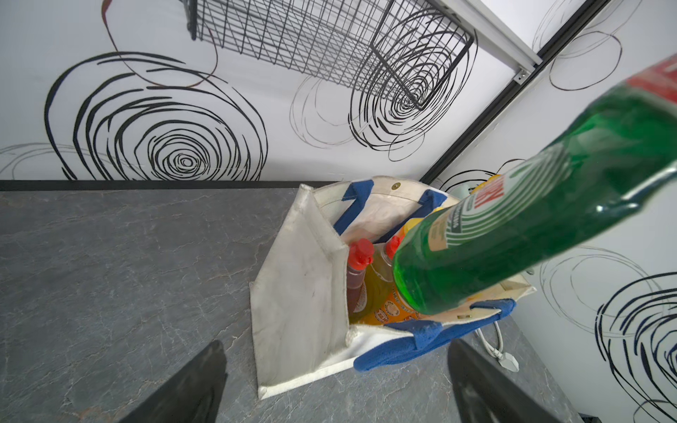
In the wrist view, the vertical jog that puts the tool tip in line with the dark green bottle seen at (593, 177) is 5.7 cm up.
Measured along the approach axis, the fingertips are short of the dark green bottle by 3.0 cm.
For the fingers to line up with the dark green bottle, the hand should shift 10.5 cm right.
